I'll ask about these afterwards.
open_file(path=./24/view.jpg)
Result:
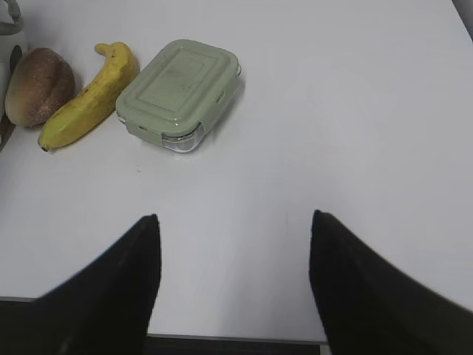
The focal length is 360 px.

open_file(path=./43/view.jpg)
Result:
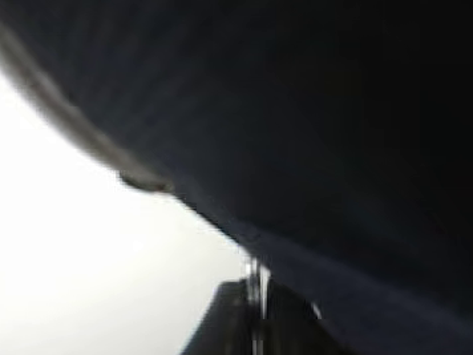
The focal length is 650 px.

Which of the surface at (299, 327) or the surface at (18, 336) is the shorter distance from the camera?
surface at (299, 327)
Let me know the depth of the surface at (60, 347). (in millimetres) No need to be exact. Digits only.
207
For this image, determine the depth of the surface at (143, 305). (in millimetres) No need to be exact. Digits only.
204
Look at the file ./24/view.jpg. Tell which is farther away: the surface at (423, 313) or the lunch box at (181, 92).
lunch box at (181, 92)
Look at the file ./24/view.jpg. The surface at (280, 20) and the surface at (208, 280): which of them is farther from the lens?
surface at (280, 20)
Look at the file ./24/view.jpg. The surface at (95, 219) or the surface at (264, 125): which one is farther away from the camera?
surface at (264, 125)
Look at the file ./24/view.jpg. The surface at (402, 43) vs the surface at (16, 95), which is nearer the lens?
surface at (16, 95)
